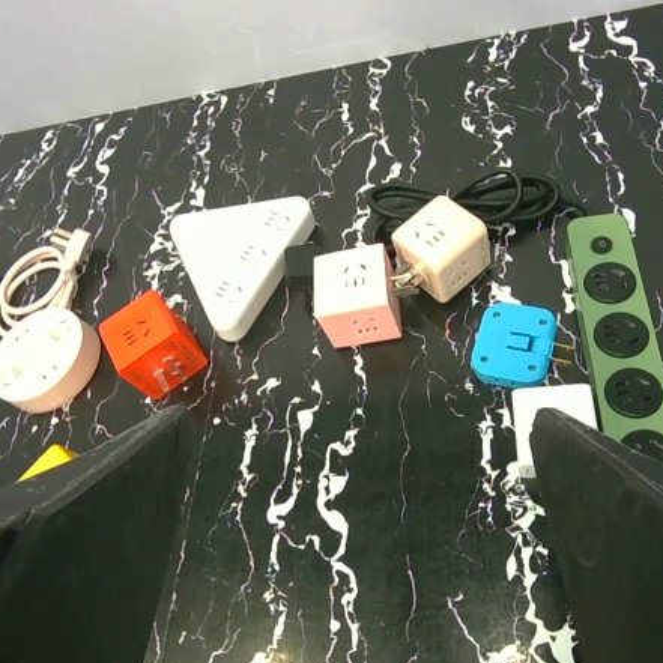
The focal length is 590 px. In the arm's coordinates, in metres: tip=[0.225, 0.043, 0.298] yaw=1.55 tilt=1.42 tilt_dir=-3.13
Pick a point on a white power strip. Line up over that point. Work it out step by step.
White power strip: at (232, 248)
Spot straight below the gripper: (477, 589)
Offset right in the image ≈ -0.187 m
Offset up in the image ≈ 0.293 m
Image right, in the arm's axes = (cos(yaw), sin(yaw)) = (cos(1.55), sin(1.55)) = (0.021, 1.000)
Image up, in the arm's axes = (-sin(yaw), cos(yaw)) = (-1.000, 0.021)
Move = offset right * image right + offset up * image up = -0.187 * (0.021, 1.000) + 0.293 * (-1.000, 0.021) = (-0.297, -0.181) m
Goal = tip + move = (0.225, 0.043) + (-0.297, -0.181) = (-0.072, -0.138) m
Distance to move = sqrt((-0.297)^2 + (-0.181)^2) = 0.348 m
Already lined up (within 0.02 m)? 0.348 >= 0.02, so no
